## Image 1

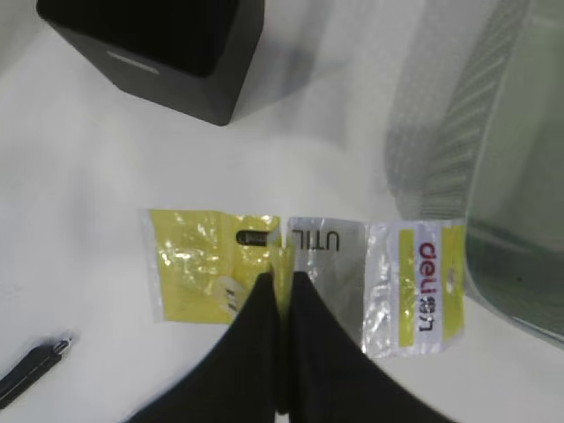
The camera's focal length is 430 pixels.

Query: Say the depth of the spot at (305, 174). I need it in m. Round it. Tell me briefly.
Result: Estimated at 0.28 m.
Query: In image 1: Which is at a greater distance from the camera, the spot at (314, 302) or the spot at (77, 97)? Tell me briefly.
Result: The spot at (77, 97) sits farther back.
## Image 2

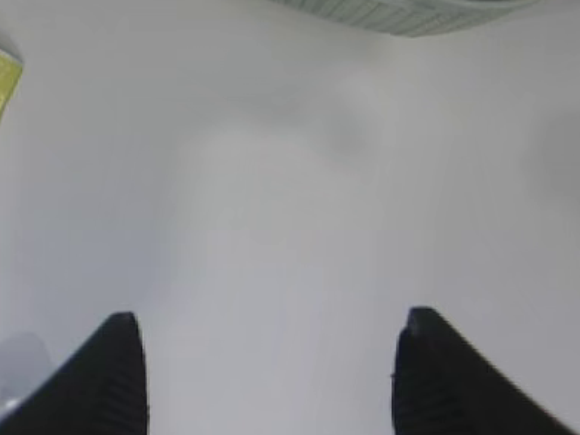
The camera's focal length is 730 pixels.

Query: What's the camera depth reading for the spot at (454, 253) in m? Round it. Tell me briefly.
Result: 0.30 m or so.
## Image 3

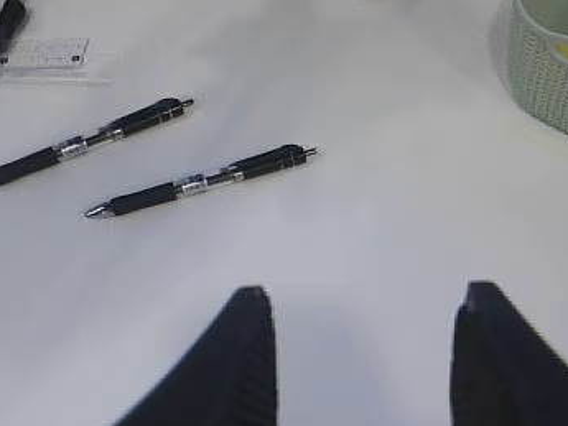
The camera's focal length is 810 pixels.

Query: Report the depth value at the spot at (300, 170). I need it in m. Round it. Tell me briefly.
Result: 0.53 m from the camera.
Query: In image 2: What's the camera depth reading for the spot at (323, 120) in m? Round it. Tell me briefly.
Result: Roughly 0.29 m from the viewpoint.
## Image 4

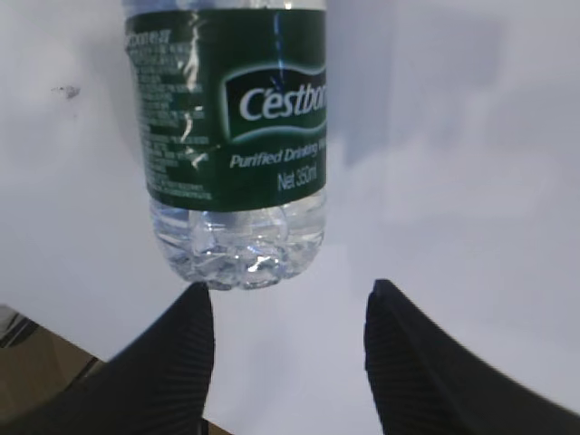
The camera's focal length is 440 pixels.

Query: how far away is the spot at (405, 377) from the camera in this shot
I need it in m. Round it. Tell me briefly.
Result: I'd estimate 0.09 m.
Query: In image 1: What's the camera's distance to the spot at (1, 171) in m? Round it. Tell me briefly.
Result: I'd estimate 0.27 m.
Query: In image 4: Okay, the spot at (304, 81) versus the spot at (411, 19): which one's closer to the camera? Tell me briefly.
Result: It's the spot at (304, 81).
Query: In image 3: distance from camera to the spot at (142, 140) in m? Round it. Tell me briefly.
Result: Its depth is about 0.55 m.
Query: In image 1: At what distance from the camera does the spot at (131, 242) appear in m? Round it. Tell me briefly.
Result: 0.27 m or so.
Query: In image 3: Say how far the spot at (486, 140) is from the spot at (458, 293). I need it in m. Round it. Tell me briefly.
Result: I get 0.12 m.
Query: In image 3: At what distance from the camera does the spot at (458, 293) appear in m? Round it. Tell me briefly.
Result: That's 0.48 m.
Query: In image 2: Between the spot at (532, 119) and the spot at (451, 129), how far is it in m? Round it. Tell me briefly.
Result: roughly 0.03 m
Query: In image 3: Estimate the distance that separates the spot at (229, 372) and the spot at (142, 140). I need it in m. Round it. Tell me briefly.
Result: 0.47 m or so.
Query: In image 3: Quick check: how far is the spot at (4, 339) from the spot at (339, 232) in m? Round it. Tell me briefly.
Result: Somewhere around 0.20 m.
